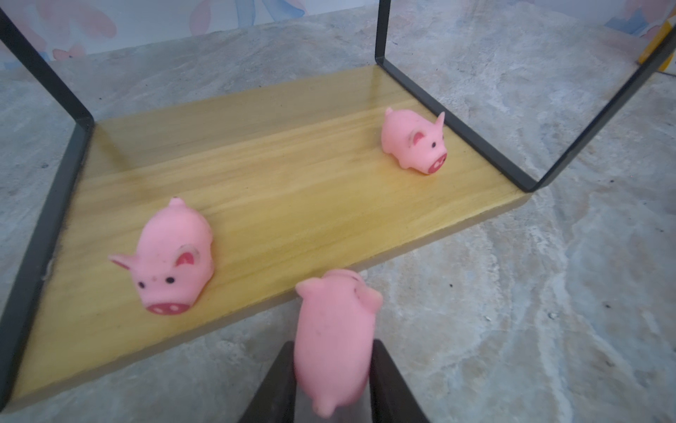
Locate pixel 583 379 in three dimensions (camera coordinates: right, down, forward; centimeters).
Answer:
(11.2, 6.8, 10.5)

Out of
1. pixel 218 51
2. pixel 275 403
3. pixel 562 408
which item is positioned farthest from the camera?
pixel 218 51

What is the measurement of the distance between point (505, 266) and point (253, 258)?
0.467 feet

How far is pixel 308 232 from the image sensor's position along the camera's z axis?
138mm

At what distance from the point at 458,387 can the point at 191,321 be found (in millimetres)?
124

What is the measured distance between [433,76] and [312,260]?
0.254m

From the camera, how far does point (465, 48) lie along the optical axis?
0.311m

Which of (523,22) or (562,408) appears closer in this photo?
(562,408)

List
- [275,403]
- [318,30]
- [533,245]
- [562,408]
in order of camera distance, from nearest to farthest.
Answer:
[275,403]
[562,408]
[533,245]
[318,30]

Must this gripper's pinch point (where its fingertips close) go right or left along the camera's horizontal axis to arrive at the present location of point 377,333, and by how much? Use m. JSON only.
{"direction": "right", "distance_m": 0.023}

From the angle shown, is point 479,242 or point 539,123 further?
point 539,123

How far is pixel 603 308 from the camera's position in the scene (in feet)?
0.403

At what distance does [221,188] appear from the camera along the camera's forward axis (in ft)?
0.517

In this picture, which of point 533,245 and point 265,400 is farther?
point 533,245

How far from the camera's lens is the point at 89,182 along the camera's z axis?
163mm

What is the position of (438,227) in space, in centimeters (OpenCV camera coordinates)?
(6.2, 0.6, 13.9)

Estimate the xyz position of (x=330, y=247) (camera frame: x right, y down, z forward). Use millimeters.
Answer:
(-2, 16, 132)

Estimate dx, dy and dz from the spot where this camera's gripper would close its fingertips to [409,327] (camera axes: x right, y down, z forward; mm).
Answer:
(39, 1, 24)

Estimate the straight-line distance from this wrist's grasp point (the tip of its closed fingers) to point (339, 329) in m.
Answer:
0.019

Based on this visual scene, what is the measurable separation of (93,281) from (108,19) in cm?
39.0

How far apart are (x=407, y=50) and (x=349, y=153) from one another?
0.734 feet

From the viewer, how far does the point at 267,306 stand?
122 millimetres

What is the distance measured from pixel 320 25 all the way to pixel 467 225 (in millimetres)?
371

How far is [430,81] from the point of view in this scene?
26.1cm

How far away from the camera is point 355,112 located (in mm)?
207

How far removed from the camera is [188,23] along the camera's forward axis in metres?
0.360

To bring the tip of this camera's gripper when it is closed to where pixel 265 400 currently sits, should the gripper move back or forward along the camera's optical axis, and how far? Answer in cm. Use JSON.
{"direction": "back", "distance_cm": 2.9}
